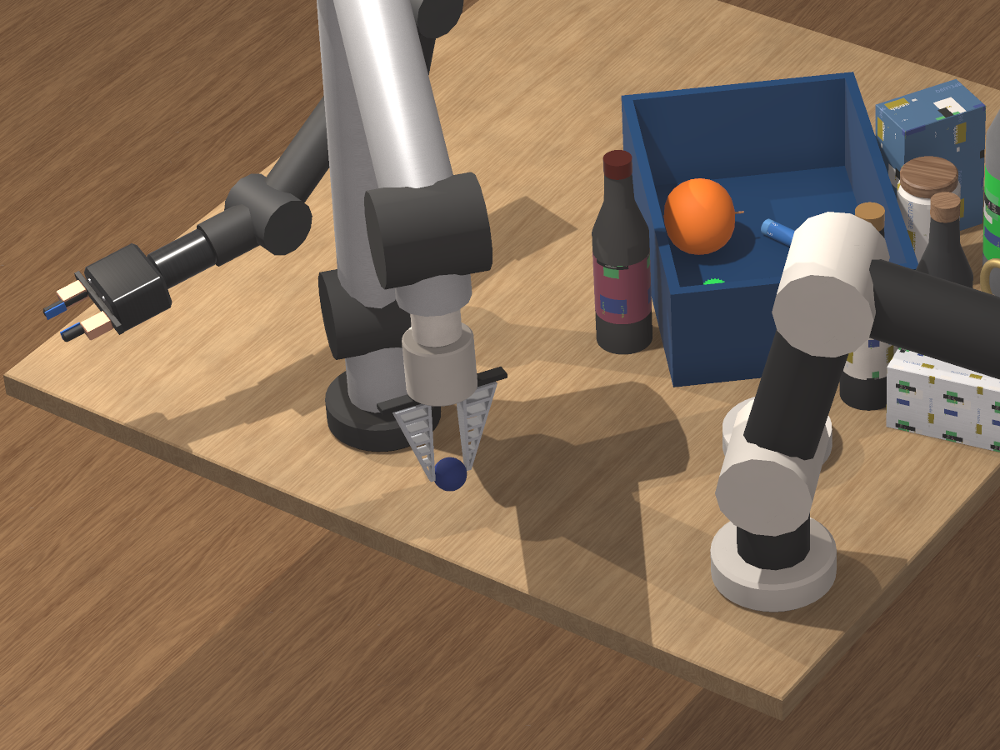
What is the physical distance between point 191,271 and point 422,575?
1.124m

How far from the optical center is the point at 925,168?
13.582ft

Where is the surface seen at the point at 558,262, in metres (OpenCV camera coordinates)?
(0.064, -0.123, 4.270)

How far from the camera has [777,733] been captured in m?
4.704

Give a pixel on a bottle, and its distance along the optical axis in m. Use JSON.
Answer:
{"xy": [622, 263], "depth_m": 4.059}

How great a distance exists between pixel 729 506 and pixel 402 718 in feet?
3.693

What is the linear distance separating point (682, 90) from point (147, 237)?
58.27 inches

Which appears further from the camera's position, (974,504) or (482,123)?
(482,123)

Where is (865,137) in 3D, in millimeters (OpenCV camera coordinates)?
(396, -257, 4220)

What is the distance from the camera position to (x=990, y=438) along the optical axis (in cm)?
396.0

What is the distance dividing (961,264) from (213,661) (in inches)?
51.70

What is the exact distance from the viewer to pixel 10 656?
4.889 meters

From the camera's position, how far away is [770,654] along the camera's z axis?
3.738 m

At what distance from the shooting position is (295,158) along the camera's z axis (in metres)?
3.961

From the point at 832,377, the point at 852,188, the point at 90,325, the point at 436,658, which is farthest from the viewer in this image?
the point at 436,658

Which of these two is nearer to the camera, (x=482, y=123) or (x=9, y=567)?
(x=482, y=123)

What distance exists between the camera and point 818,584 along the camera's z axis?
3.782m

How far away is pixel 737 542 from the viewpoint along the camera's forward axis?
150.02 inches
